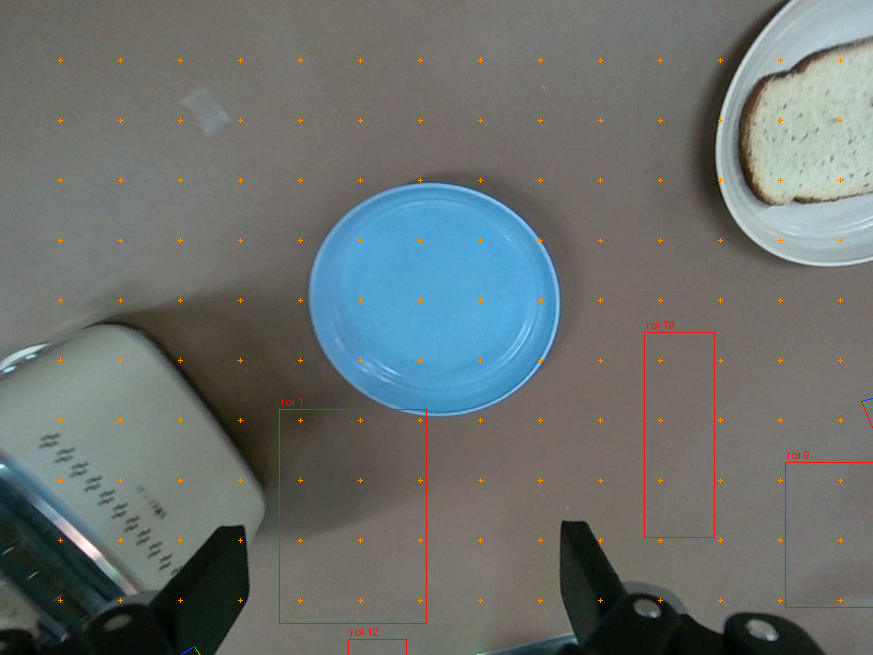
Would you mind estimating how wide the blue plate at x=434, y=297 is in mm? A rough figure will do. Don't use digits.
Two hundred one millimetres

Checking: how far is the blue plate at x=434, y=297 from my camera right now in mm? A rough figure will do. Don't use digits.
Four hundred thirty-five millimetres

